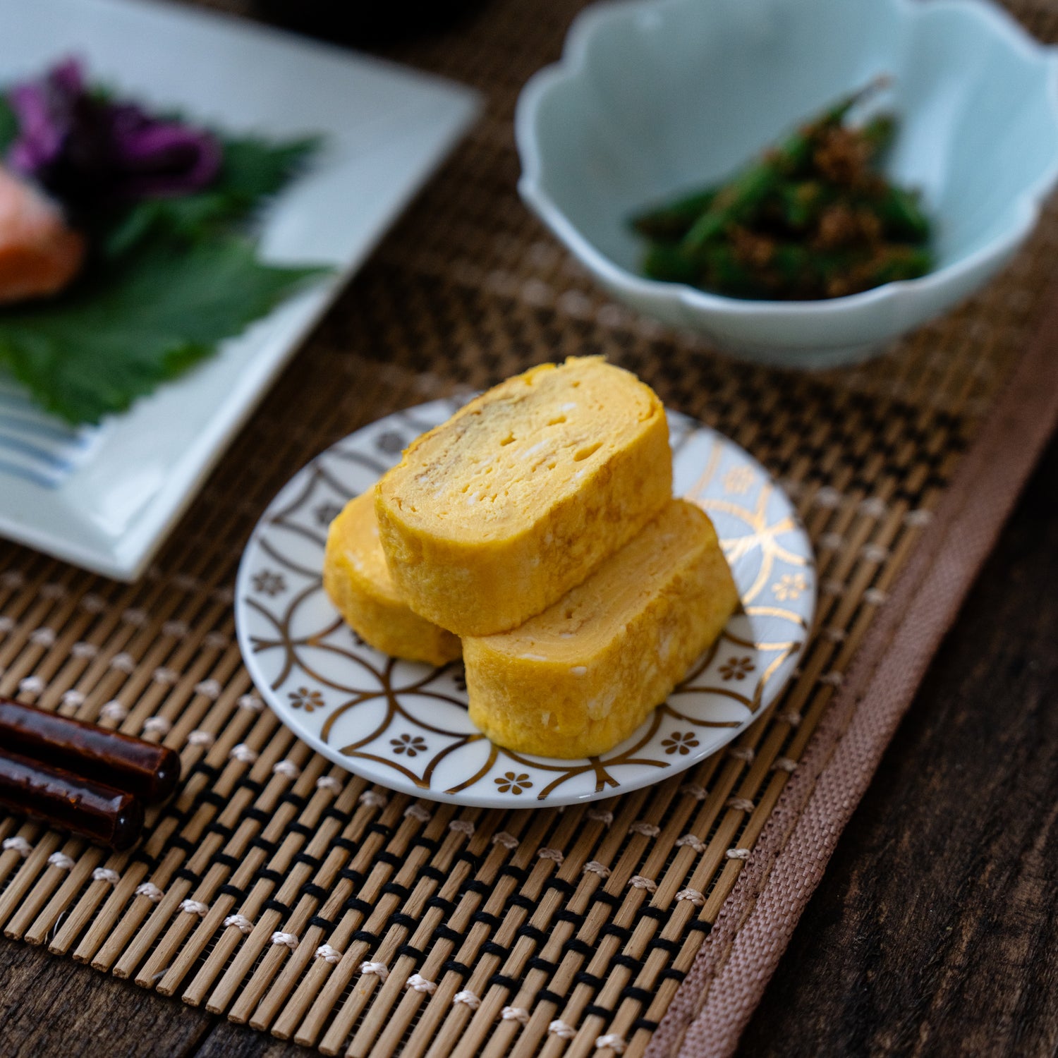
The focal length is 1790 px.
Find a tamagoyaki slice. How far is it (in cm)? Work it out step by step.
Position in the image: (524, 494)
Edges: (397, 587), (655, 395)
Apparent size = sqrt((655 - 397)**2 + (587 - 395)**2) = 322 px
Real size ~ 5.8 cm
Depth = focal length * real size / apparent size = 1790 * 5.8 / 322 = 32.2 cm
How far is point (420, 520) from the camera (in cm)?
31.6
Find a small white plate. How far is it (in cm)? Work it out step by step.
Position in the image: (429, 700)
Edges: (243, 649), (810, 620)
Apparent size = sqrt((810 - 243)**2 + (649 - 620)**2) = 568 px
Real size ~ 10.7 cm
Depth = focal length * real size / apparent size = 1790 * 10.7 / 568 = 33.7 cm
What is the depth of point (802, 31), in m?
0.439
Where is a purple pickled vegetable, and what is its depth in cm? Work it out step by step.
Position in the image: (104, 146)
Edges: (19, 120), (214, 178)
Apparent size = sqrt((214 - 19)**2 + (178 - 120)**2) = 203 px
Real size ~ 5.1 cm
Depth = focal length * real size / apparent size = 1790 * 5.1 / 203 = 45.0 cm
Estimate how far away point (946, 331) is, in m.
0.416
